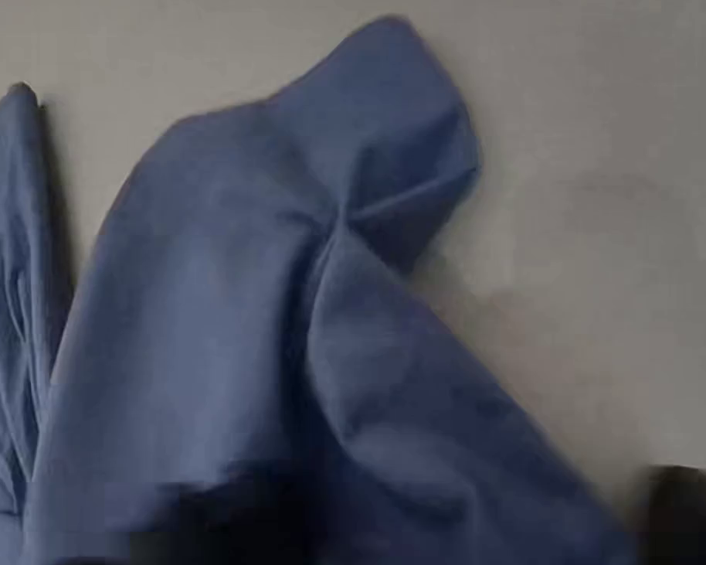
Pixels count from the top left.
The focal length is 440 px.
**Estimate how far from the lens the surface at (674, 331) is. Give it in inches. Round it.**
4 inches.

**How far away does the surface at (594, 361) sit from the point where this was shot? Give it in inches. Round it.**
4 inches.

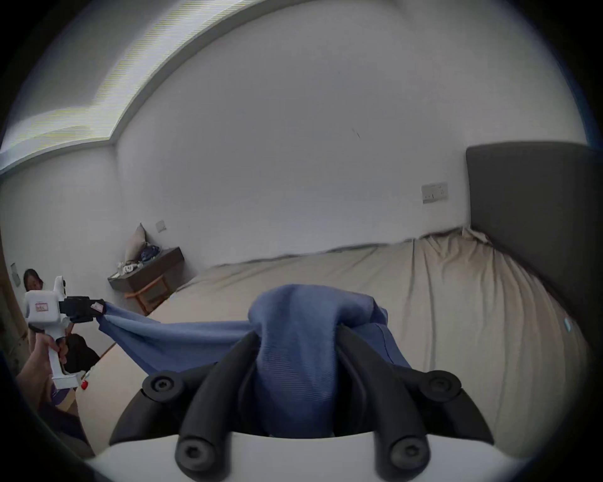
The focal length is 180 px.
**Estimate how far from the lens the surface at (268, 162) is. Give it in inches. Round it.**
38 inches.

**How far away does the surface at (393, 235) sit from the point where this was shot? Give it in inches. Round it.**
38 inches.

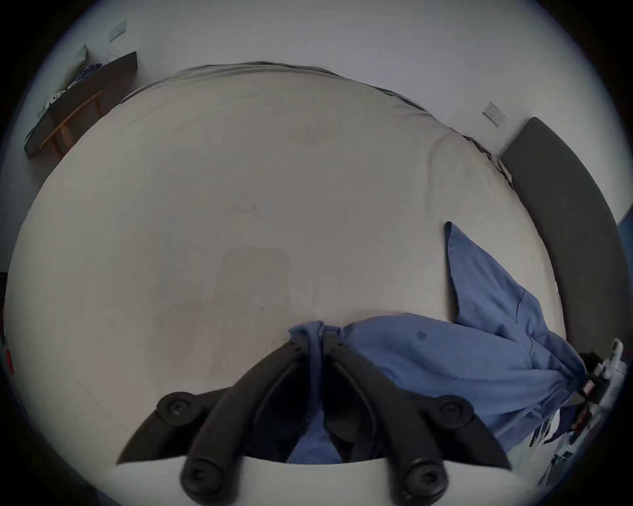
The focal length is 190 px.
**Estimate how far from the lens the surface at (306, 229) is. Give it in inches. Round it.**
7 inches.

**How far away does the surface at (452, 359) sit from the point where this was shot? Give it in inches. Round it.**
5 inches.

